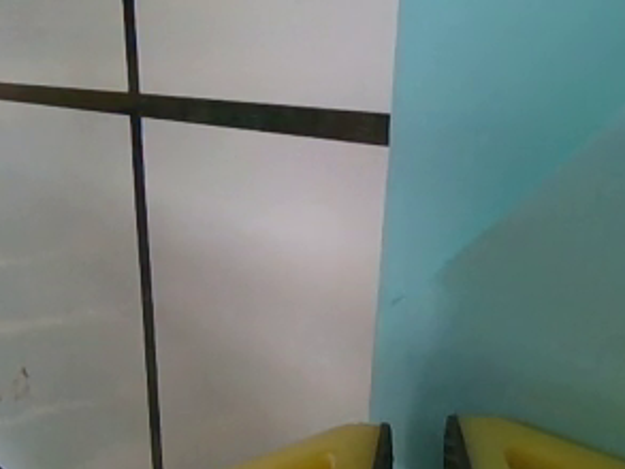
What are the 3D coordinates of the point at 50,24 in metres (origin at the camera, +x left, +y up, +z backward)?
(0.051, 0.041, -0.168)

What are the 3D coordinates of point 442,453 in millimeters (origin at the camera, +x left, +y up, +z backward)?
(-15, -25, -99)

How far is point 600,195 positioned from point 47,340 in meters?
0.148

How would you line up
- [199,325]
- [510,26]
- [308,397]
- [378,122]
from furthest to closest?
1. [199,325]
2. [308,397]
3. [378,122]
4. [510,26]

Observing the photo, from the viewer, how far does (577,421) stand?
8.2cm

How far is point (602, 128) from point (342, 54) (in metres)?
0.040

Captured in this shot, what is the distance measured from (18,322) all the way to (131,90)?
0.273ft

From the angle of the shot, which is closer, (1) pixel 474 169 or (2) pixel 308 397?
(1) pixel 474 169

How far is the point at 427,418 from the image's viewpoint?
10.0 cm

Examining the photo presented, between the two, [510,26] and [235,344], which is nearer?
[510,26]

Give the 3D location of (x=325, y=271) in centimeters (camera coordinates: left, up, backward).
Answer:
(-0.2, -0.5, -11.4)

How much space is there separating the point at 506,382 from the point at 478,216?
0.058 feet

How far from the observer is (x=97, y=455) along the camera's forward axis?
7.22 inches

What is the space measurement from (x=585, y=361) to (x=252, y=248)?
59 millimetres

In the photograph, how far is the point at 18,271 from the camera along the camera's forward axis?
0.663ft

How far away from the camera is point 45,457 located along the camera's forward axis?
0.207 m

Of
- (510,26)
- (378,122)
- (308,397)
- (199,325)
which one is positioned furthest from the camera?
(199,325)

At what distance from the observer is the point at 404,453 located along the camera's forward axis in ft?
0.347

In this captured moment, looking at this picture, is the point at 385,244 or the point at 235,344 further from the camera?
the point at 235,344

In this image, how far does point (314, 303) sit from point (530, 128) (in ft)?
0.153

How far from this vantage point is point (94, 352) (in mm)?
177

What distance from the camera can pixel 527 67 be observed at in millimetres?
79

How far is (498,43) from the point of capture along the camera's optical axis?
8.2cm
